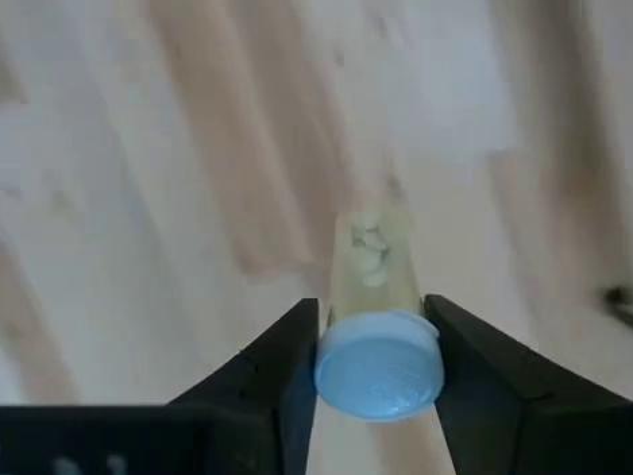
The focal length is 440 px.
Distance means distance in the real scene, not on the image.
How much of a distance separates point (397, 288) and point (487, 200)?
17.0 centimetres

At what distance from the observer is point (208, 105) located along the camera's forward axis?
250 mm

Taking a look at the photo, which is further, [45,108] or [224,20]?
[45,108]

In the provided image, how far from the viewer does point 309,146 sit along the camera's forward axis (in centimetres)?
24.8

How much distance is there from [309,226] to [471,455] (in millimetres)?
190

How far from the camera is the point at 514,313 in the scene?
0.253 m

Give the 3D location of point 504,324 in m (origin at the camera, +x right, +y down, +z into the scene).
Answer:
(0.111, 0.051, 0.255)

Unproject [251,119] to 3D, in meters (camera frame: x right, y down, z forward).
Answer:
(-0.036, -0.067, 0.249)

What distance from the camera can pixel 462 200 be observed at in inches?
9.62

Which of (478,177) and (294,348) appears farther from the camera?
(478,177)

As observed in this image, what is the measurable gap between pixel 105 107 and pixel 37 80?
0.144 ft

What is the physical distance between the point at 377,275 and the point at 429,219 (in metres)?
0.159

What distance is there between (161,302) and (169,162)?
87mm

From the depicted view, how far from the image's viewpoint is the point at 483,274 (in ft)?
0.823

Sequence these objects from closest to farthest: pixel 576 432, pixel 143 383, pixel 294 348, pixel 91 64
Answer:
pixel 576 432 < pixel 294 348 < pixel 91 64 < pixel 143 383

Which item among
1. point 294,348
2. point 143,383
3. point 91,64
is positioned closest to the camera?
point 294,348

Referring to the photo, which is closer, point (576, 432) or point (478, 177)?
point (576, 432)

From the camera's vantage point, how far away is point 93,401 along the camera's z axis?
29.6 cm

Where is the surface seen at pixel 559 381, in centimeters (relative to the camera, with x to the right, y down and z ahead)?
(3.6, 2.1, 6.3)

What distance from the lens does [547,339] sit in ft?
0.832

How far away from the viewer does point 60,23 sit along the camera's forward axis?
251 mm

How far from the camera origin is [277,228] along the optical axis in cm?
25.9

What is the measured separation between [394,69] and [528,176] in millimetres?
94
